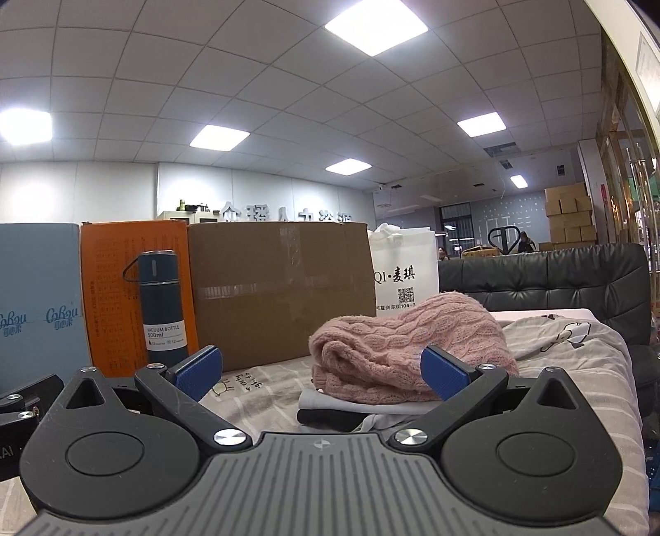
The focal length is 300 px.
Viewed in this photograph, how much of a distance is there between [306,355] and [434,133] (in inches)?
152.26

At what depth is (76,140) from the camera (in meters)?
2.407

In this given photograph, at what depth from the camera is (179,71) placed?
1.939 metres

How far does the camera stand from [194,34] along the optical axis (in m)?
1.554

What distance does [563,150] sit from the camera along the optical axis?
3503mm

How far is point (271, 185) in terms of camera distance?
4.729 m

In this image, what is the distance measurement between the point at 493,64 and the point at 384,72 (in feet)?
3.506

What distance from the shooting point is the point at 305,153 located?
13.435 ft

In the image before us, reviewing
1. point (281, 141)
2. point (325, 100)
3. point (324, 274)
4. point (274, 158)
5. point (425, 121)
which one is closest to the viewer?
point (324, 274)

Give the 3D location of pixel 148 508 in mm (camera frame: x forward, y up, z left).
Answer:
(33, -38, 28)

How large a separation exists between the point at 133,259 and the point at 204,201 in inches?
153.88

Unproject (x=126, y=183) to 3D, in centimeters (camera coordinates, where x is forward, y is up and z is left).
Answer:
(328.4, 119.7, 253.0)

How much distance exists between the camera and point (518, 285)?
1.468 metres

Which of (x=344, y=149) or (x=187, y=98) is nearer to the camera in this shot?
(x=187, y=98)

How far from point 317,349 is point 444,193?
19.263 ft

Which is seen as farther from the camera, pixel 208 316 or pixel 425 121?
pixel 425 121

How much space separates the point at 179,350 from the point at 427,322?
353 millimetres

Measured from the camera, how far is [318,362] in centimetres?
32.0

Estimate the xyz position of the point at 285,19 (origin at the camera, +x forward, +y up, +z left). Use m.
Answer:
(1.581, 1.786, 0.251)

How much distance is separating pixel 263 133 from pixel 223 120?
22.94 inches

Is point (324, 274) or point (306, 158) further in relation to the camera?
point (306, 158)

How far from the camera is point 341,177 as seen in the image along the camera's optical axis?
17.120 feet

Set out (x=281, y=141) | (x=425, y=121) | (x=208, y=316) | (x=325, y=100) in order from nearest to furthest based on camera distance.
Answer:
1. (x=208, y=316)
2. (x=325, y=100)
3. (x=425, y=121)
4. (x=281, y=141)
